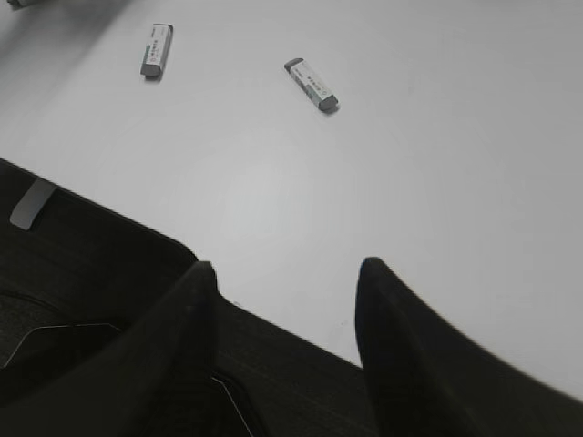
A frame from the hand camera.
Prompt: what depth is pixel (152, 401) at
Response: about 0.067m

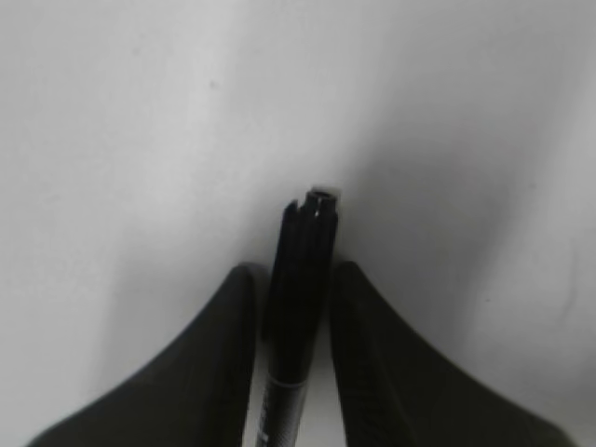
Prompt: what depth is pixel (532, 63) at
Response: about 0.101m

